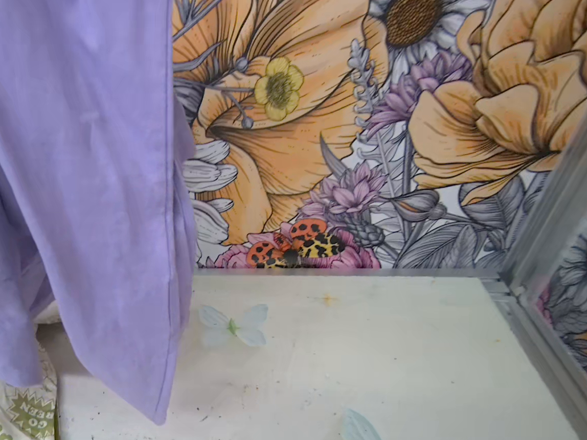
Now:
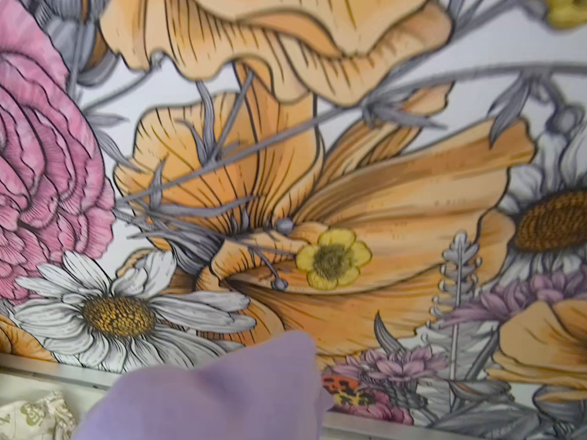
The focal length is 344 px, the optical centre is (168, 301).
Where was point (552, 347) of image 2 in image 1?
[451, 138]
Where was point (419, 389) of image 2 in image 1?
[372, 218]
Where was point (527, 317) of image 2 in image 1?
[422, 110]
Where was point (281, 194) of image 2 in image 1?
[235, 36]
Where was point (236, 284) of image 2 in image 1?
[218, 131]
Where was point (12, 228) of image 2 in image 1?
hidden
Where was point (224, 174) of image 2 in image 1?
[197, 28]
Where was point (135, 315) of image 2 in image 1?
hidden
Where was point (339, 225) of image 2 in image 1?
[277, 54]
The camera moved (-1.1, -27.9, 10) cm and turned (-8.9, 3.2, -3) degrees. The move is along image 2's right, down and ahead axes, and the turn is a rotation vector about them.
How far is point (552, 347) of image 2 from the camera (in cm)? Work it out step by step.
In image 1: (451, 138)
Lens distortion: small, but non-square pixels can throw off triangulation
Estimated depth ≈ 31.4 cm
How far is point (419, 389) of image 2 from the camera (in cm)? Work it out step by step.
In image 1: (372, 218)
Lens distortion: small, but non-square pixels can throw off triangulation
Estimated depth ≈ 40.6 cm
